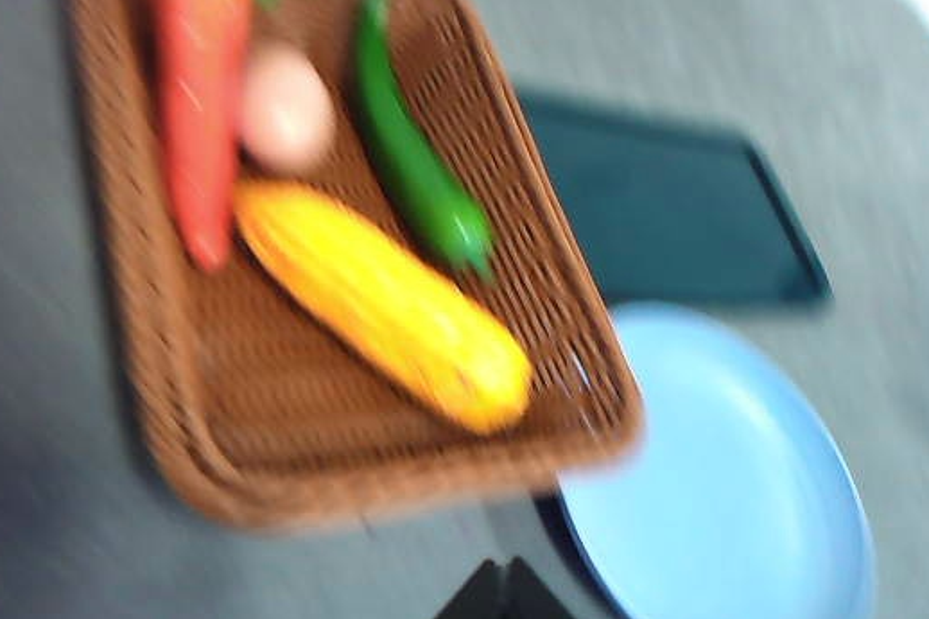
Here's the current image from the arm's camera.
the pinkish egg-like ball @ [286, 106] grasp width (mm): 39
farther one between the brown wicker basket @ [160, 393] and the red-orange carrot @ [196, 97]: red-orange carrot
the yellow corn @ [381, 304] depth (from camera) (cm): 31.7
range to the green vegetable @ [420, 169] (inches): 15.3
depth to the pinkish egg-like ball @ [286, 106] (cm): 35.3
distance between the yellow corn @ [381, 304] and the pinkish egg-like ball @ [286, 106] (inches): 4.2
